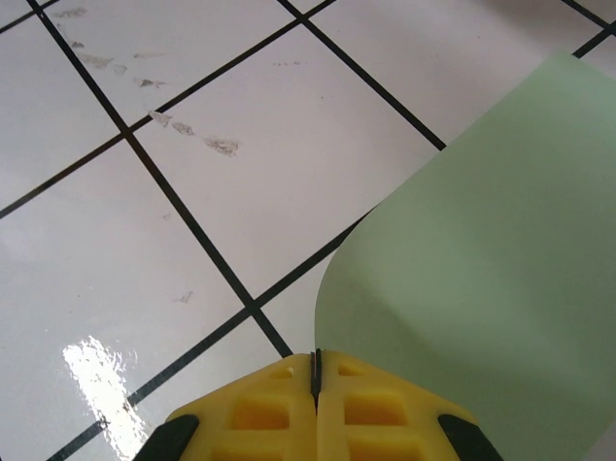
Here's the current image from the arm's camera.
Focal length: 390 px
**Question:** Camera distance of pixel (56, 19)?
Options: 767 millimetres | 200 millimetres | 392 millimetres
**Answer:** 200 millimetres

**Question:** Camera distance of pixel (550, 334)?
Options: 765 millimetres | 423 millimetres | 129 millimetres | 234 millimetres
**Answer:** 129 millimetres

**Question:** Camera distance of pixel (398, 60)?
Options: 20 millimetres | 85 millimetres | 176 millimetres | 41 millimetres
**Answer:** 176 millimetres

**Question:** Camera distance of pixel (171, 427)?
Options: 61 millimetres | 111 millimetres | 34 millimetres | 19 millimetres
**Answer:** 61 millimetres

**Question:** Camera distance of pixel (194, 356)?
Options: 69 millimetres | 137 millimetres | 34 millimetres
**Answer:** 137 millimetres

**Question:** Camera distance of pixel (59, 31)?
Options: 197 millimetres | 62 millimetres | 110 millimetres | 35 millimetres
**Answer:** 197 millimetres

